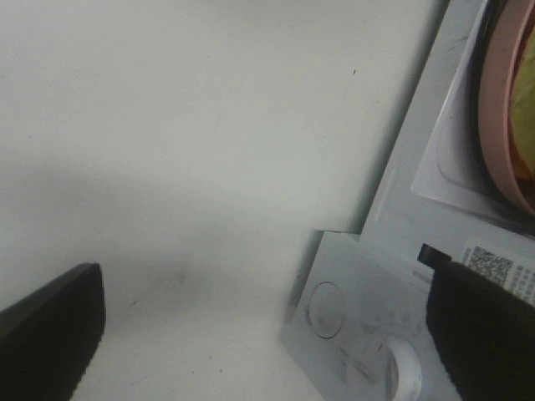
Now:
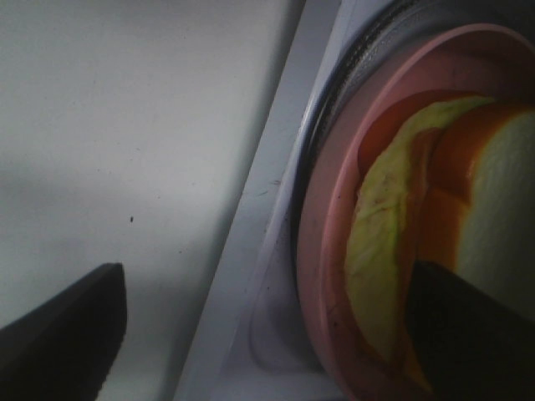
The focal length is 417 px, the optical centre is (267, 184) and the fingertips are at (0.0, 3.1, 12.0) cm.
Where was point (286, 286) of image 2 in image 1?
[463, 119]
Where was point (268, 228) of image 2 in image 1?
[458, 67]
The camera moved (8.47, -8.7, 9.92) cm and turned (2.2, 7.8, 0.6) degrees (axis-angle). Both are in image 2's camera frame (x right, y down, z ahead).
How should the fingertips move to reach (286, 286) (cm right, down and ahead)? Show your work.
Match in image 1: (463, 119)
Lens distortion: small
Without the rotation = (463, 119) rotated by (-2.2, -7.8, -0.6) degrees = (396, 137)
Shift in y = 137 - 286 = -149 px
Pixels from centre = 137 - 184 = -47 px
Depth = (focal length * move down - pixels from centre * move ahead) / shift = (417 * (-8.7) - (-47) * 9.92) / (-149) = (-3627.9 - (-466.24)) / (-149) = -3161.66 / (-149) = 21.2 cm
Right of the camera = (x - centre x) * depth / focal length = (286 - 267) * 21.2 / 417 = 1.0 cm
Down from the camera = (y - centre y) * depth / focal length = (286 - 184) * 21.2 / 417 = 5.2 cm
Offset = (right, down, depth) - fingertips = (1.0, 5.2, 21.2) - (0.0, 3.1, 12.0) = (1.0, 2.1, 9.2) cm
Between the fingers? no
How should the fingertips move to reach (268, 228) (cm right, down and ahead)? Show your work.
Match in image 1: (458, 67)
Lens distortion: small
Without the rotation = (458, 67) rotated by (-2.2, -7.8, -0.6) degrees = (390, 88)
Shift in y = 88 - 228 = -140 px
Pixels from centre = 88 - 184 = -96 px
Depth = (focal length * move down - pixels from centre * move ahead) / shift = (417 * (-8.7) - (-96) * 9.92) / (-140) = (-3627.9 - (-952.32)) / (-140) = -2675.58 / (-140) = 19.1 cm
Right of the camera = (x - centre x) * depth / focal length = (268 - 267) * 19.1 / 417 = 0.0 cm
Down from the camera = (y - centre y) * depth / focal length = (228 - 184) * 19.1 / 417 = 2.0 cm
Offset = (right, down, depth) - fingertips = (0.0, 2.0, 19.1) - (0.0, 3.1, 12.0) = (0.0, -1.1, 7.1) cm
Between the fingers? no
